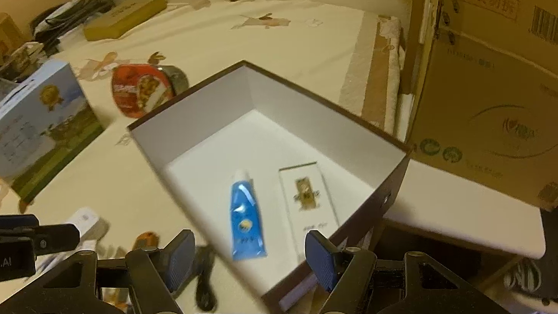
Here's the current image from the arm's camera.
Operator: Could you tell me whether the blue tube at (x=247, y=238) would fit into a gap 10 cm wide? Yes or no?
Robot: Yes
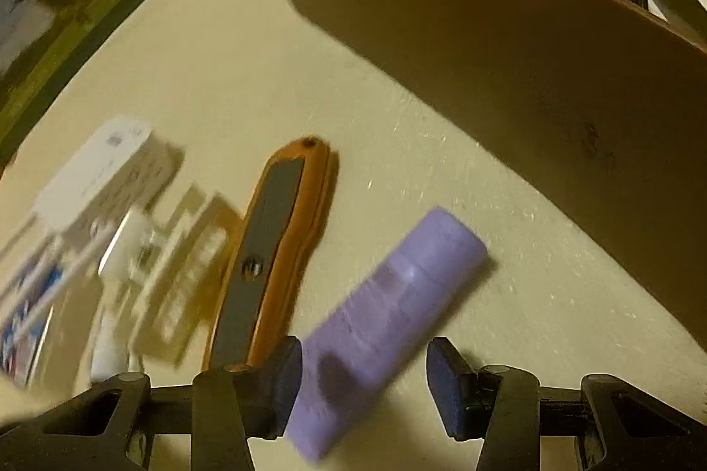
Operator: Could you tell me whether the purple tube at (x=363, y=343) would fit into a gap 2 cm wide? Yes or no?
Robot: No
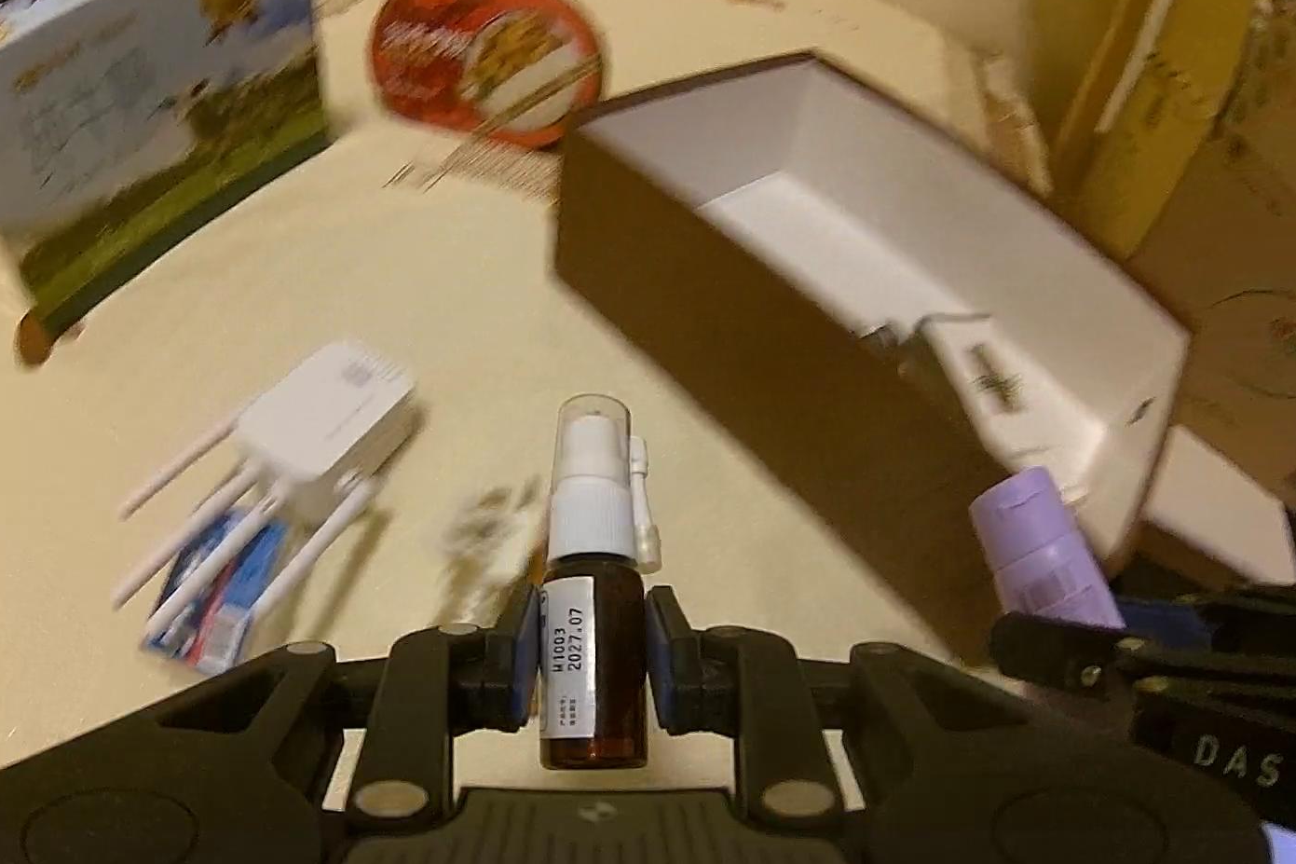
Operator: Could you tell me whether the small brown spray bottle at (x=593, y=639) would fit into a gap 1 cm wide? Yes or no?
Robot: No
